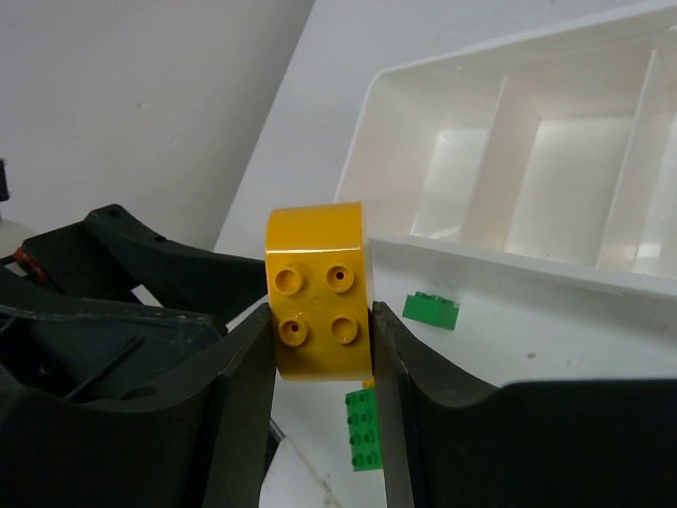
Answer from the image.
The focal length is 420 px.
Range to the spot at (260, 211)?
61.7 cm
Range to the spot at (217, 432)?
7.1 cm
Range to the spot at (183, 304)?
23.3 cm
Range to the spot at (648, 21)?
20.9 cm
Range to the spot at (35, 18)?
52.9 cm
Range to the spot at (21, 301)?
16.6 cm
